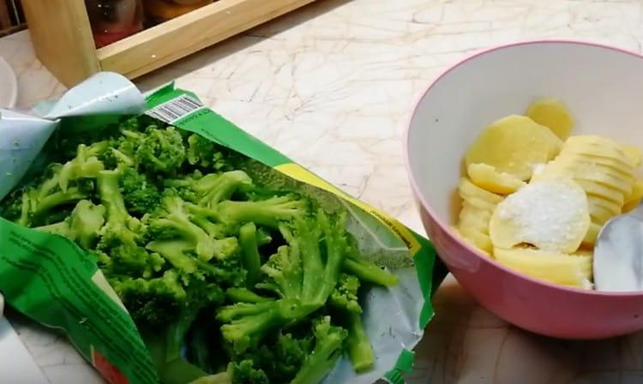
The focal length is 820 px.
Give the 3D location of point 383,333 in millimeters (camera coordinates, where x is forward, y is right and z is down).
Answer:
(544, 41, 94)

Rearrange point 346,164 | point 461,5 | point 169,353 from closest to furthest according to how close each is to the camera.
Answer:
point 169,353, point 346,164, point 461,5

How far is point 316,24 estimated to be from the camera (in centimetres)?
96

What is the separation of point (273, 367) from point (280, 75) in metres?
0.43

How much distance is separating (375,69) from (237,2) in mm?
167

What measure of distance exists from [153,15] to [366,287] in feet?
1.52

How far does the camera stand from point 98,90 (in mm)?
651

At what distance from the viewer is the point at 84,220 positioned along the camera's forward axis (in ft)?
1.88

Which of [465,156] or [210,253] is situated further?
[465,156]

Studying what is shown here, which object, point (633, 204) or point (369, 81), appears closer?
point (633, 204)

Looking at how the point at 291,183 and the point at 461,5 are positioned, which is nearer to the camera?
the point at 291,183

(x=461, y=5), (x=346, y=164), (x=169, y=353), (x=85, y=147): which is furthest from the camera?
(x=461, y=5)

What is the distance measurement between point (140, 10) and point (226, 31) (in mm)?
95

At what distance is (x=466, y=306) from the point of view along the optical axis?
61cm

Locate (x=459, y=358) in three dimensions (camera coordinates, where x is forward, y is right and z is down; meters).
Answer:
(0.58, 0.10, 0.12)

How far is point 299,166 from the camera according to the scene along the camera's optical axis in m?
0.63

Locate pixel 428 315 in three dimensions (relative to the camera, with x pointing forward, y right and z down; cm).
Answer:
(54, 7, 8)

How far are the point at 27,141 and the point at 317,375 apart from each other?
281 mm

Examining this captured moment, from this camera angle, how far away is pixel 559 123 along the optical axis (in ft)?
2.15

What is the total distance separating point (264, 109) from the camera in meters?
0.83

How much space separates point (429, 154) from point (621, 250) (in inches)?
5.9

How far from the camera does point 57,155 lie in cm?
64

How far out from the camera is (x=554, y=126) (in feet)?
2.15
